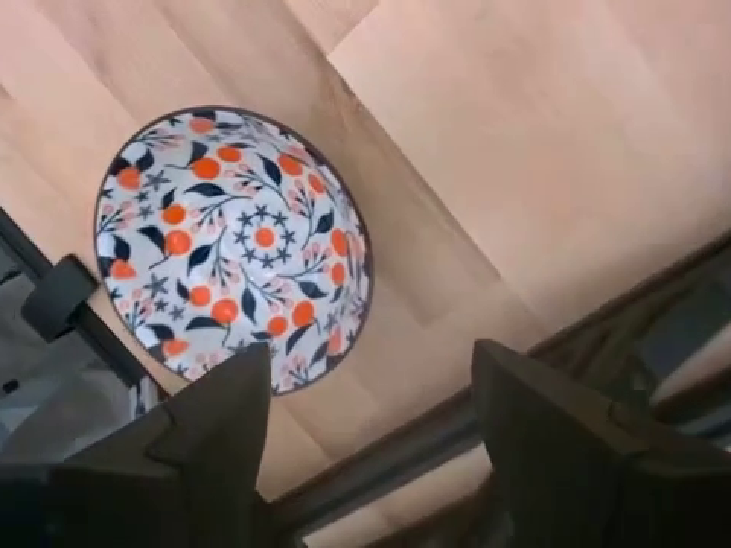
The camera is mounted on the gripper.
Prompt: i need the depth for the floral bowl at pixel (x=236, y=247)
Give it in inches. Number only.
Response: 9.4

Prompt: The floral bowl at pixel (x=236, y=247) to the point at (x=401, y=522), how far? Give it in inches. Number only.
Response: 7.0

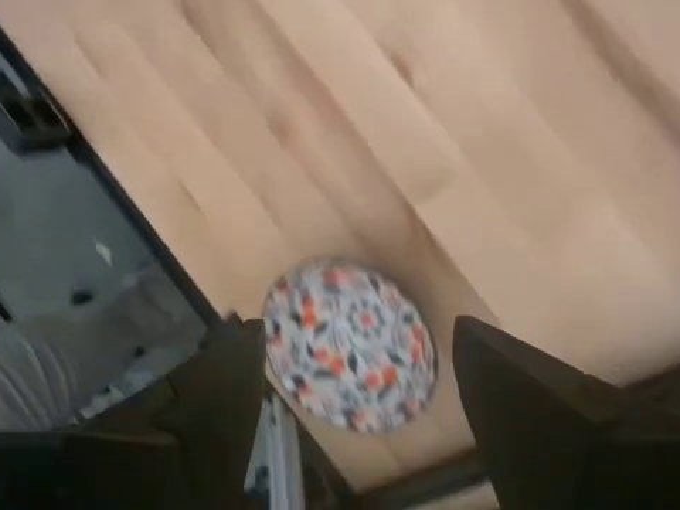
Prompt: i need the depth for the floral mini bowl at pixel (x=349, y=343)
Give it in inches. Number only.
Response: 13.4

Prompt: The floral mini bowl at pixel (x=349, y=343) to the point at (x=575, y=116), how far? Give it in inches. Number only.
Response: 8.1

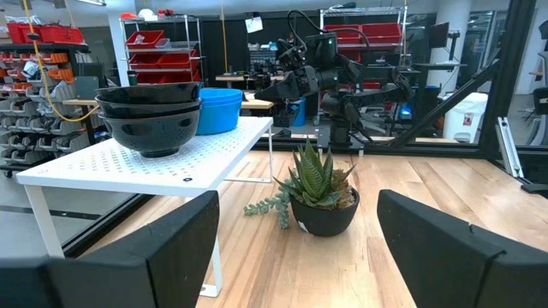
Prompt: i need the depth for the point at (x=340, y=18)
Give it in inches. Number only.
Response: 164.5

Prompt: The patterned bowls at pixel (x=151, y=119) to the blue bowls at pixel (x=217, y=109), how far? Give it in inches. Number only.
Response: 6.2

